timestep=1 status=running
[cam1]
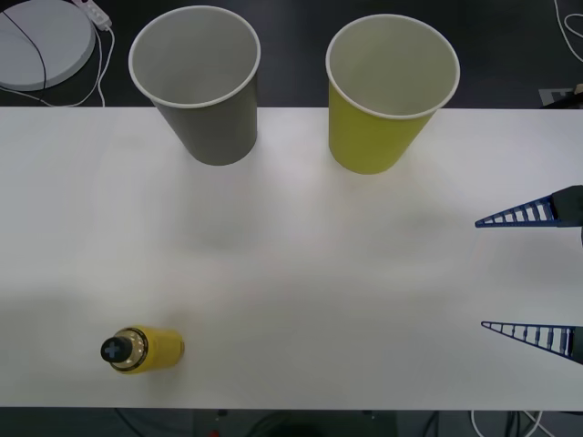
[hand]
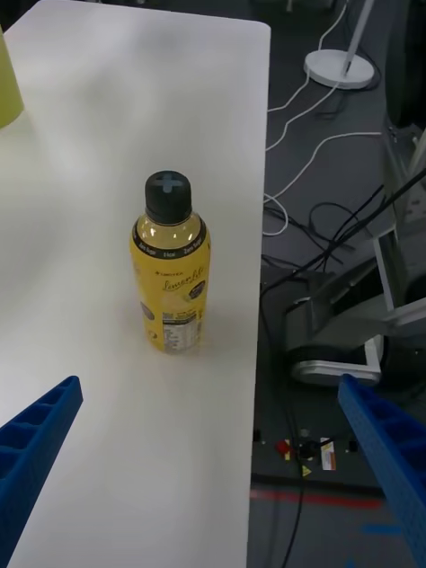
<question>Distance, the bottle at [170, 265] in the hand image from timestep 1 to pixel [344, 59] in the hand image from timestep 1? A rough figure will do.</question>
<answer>247 centimeters</answer>
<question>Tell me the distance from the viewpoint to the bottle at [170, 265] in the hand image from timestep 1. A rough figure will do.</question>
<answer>25 centimeters</answer>
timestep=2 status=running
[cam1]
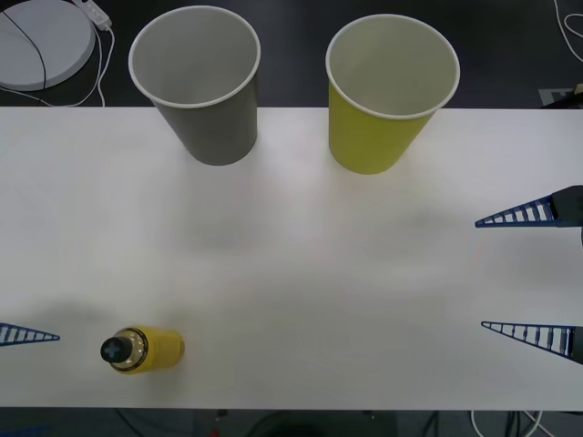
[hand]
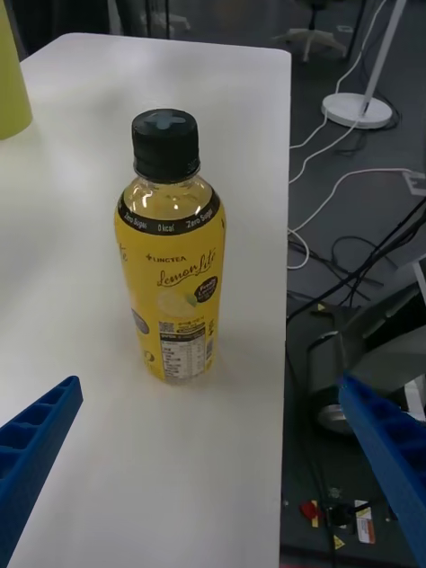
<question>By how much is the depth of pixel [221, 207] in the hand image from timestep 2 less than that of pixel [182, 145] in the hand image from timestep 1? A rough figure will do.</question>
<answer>40 centimeters</answer>
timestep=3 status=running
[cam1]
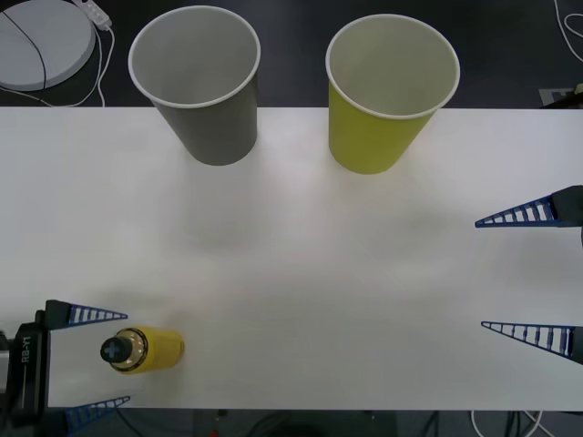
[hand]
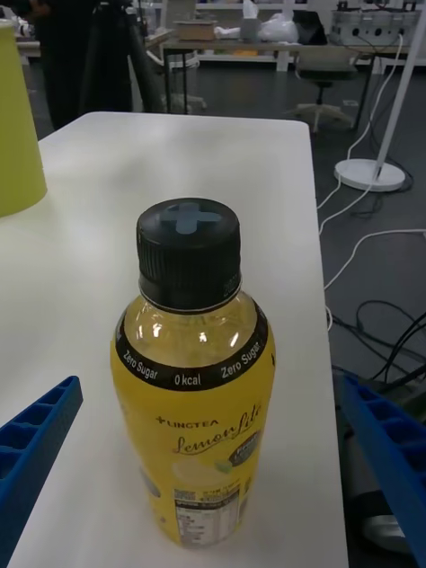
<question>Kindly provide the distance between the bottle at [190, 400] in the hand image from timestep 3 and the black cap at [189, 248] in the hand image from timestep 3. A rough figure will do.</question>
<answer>5 centimeters</answer>
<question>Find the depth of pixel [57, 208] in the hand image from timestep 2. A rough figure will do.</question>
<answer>44 centimeters</answer>
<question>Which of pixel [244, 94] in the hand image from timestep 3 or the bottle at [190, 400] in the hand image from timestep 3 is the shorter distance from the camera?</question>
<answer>the bottle at [190, 400] in the hand image from timestep 3</answer>
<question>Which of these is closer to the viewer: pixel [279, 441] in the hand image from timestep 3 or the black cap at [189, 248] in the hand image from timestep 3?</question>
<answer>the black cap at [189, 248] in the hand image from timestep 3</answer>
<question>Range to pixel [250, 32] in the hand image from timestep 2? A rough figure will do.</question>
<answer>357 centimeters</answer>
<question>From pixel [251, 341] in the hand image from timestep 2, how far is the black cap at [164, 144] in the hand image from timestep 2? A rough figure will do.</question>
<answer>22 centimeters</answer>
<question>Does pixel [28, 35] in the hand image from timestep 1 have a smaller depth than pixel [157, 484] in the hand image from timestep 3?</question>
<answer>no</answer>
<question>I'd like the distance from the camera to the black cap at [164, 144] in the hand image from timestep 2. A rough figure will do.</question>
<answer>15 centimeters</answer>
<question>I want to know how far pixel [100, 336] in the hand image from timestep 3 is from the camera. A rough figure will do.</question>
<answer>34 centimeters</answer>
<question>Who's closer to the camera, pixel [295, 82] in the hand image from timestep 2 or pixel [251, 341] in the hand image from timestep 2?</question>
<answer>pixel [251, 341] in the hand image from timestep 2</answer>
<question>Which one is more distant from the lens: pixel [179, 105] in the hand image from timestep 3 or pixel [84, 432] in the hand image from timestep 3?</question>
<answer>pixel [179, 105] in the hand image from timestep 3</answer>
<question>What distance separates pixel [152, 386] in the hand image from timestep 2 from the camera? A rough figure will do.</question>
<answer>29 centimeters</answer>
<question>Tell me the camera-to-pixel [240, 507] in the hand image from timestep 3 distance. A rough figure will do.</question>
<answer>19 centimeters</answer>
